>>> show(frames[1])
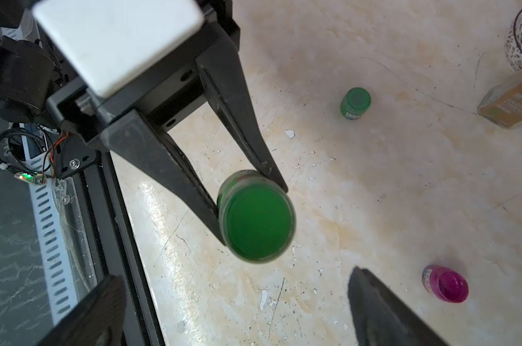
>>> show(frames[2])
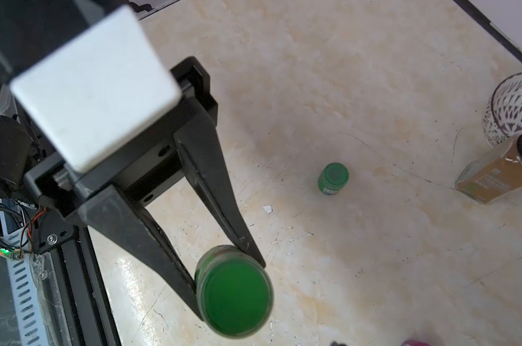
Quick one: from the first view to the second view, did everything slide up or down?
Down
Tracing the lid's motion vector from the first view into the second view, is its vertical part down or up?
Down
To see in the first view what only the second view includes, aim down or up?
Up
